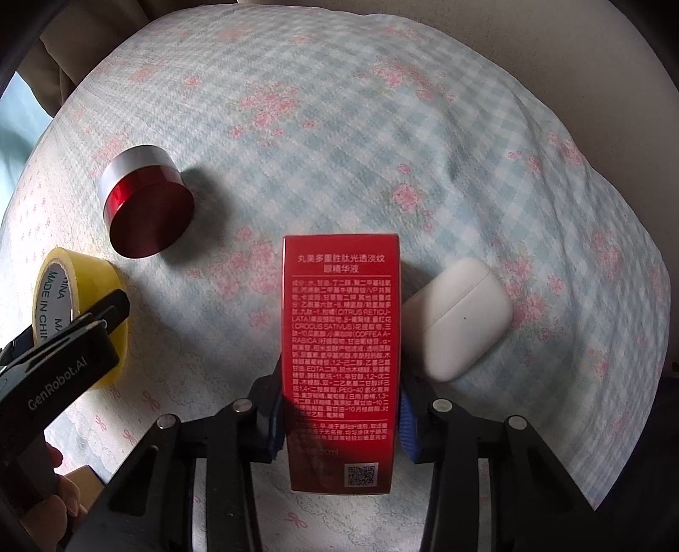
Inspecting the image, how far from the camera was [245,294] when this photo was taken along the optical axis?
134mm

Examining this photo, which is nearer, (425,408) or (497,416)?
(425,408)

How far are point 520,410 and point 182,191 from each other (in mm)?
235

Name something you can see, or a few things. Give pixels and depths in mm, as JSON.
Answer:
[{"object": "white earbud case", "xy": [456, 319], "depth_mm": 111}, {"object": "tall red carton", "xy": [341, 340], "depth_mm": 88}, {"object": "silver lid", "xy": [134, 164], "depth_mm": 94}]

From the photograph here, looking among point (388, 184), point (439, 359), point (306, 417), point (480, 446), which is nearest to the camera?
point (480, 446)

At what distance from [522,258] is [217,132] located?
8.29 inches

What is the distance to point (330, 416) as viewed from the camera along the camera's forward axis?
86 mm

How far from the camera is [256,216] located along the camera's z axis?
5.34 inches

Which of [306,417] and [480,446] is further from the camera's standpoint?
[306,417]

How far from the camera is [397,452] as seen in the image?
0.392 feet

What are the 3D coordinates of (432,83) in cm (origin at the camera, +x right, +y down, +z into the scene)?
(6.8, -15.2, 13.6)

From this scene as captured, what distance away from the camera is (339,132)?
0.445 ft

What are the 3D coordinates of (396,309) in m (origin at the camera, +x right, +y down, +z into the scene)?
(0.019, 0.006, 0.088)

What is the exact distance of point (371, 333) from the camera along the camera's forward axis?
8.8 centimetres

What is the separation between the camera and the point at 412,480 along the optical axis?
0.385 feet

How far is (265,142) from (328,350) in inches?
5.09

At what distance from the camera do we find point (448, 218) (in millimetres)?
130

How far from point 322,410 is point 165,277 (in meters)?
0.125
